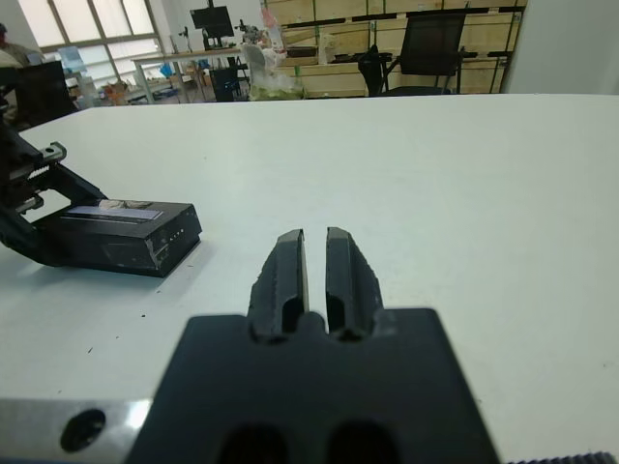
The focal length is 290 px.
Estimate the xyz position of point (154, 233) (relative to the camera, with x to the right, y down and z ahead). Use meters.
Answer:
(-0.115, -0.010, 0.199)

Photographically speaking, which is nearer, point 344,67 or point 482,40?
point 482,40

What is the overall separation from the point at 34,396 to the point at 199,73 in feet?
14.284

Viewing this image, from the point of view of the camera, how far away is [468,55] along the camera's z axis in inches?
90.01

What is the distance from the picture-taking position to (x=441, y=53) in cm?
211.2

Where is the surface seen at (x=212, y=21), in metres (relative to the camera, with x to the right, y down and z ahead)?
(-1.107, -2.342, 2.934)

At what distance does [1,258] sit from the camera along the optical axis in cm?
24.6

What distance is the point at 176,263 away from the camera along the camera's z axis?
8.62 inches

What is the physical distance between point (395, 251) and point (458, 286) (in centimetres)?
5.0

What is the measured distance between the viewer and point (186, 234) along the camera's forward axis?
228 millimetres

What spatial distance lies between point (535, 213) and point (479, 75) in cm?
288.6

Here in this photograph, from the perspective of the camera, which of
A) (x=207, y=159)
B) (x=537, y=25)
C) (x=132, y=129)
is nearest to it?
(x=207, y=159)

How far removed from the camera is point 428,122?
19.35 inches

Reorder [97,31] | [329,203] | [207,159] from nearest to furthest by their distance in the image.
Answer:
[329,203], [207,159], [97,31]

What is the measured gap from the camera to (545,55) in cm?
202.1

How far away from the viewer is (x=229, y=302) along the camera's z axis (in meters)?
0.185

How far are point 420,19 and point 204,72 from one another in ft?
9.034

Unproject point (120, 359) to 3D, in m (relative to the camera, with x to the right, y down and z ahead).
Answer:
(-0.109, 0.061, 0.156)

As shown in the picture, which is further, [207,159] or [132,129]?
[132,129]

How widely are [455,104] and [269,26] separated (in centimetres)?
297.3

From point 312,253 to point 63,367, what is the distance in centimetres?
16.3

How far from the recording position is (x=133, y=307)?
187 millimetres

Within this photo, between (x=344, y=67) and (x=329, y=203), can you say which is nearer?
(x=329, y=203)
